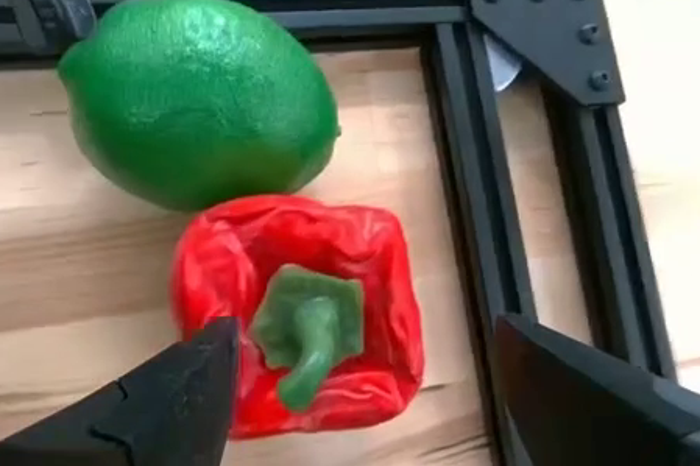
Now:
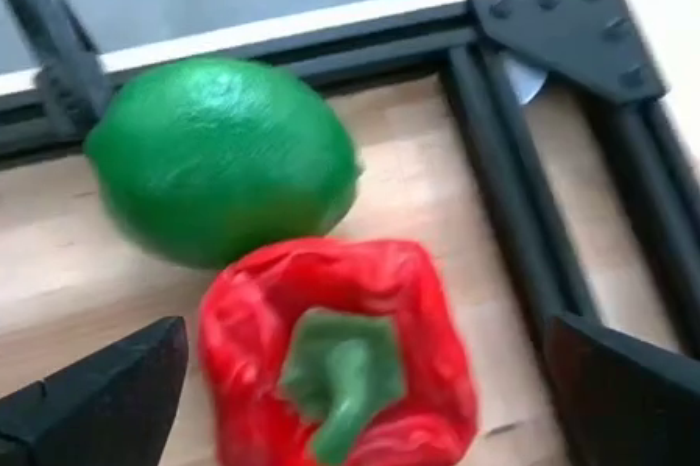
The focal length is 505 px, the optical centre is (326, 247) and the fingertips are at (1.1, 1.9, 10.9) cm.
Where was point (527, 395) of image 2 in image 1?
[458, 360]
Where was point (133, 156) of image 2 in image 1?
[116, 86]
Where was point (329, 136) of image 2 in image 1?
[316, 96]
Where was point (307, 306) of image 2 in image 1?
[285, 261]
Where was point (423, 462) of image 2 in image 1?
[370, 411]
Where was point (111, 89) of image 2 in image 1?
[91, 7]
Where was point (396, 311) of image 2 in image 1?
[365, 275]
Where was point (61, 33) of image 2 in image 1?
out of view
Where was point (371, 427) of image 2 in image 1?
[330, 377]
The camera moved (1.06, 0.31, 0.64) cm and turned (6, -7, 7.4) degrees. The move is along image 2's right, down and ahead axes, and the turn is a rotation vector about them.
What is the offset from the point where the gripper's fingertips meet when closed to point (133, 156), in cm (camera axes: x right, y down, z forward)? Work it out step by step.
Same point in image 1: (116, 86)
Lens distortion: small
Without the rotation = (116, 86) rotated by (-6, 7, -7.4) degrees = (175, 170)
Disparity in x = 175 - 133 = 42 px
Pixels from centre = 175 - 326 = -151 px
Depth = (focal length × move right - pixels from centre × move ahead) / disparity = (505 × 1.06 - (-151) × 0.64) / 42 = (535.3 - (-96.64)) / 42 = 631.94 / 42 = 15.0 cm
Right of the camera = (x - centre x) × depth / focal length = (133 - 326) × 15.0 / 505 = -5.7 cm
Down from the camera = (y - centre y) × depth / focal length = (156 - 247) × 15.0 / 505 = -2.7 cm
Offset = (right, down, depth) - fingertips = (-5.7, -2.7, 15.0) - (1.1, 1.9, 10.9) = (-6.8, -4.6, 4.1) cm
Between the fingers? no
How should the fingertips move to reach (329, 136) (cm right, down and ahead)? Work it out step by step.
Same point in image 1: (316, 96)
Lens distortion: small
Without the rotation = (316, 96) rotated by (-6, 7, -7.4) degrees = (362, 150)
Disparity in x = 362 - 329 = 33 px
Pixels from centre = 362 - 326 = 36 px
Depth = (focal length × move right - pixels from centre × move ahead) / disparity = (505 × 1.06 - 36 × 0.64) / 33 = (535.3 - 23.04) / 33 = 512.26 / 33 = 15.5 cm
Right of the camera = (x - centre x) × depth / focal length = (329 - 326) × 15.5 / 505 = 0.1 cm
Down from the camera = (y - centre y) × depth / focal length = (136 - 247) × 15.5 / 505 = -3.4 cm
Offset = (right, down, depth) - fingertips = (0.1, -3.4, 15.5) - (1.1, 1.9, 10.9) = (-1.0, -5.3, 4.6) cm
Between the fingers? no
